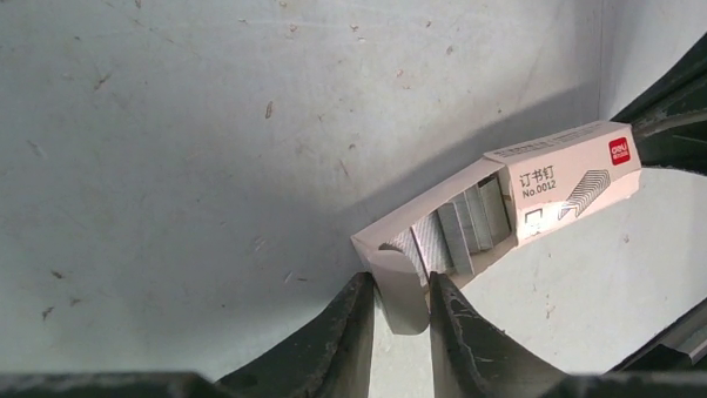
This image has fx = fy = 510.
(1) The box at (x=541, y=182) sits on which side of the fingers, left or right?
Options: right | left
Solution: right
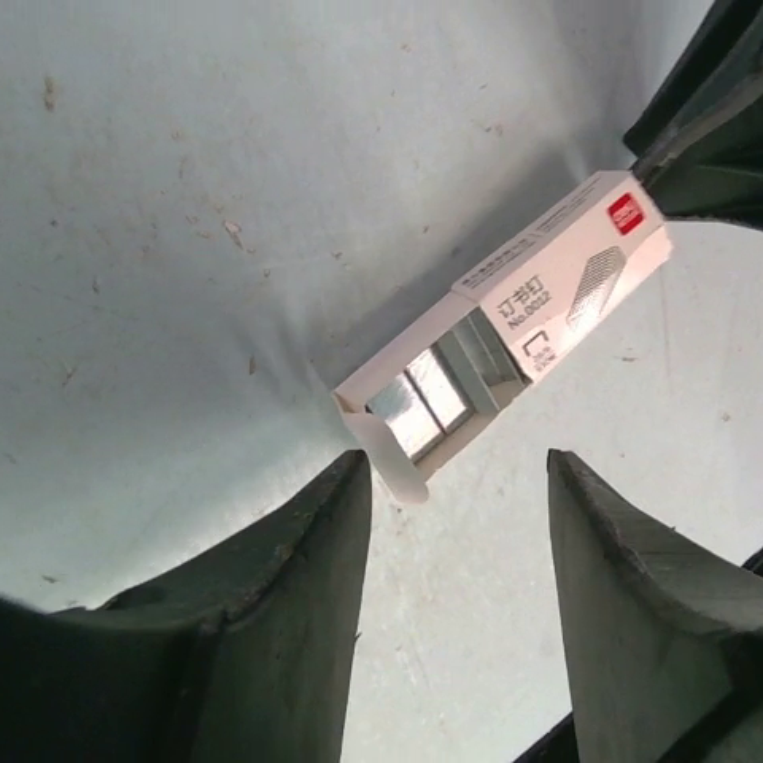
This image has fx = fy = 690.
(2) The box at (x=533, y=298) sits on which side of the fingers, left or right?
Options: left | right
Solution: right
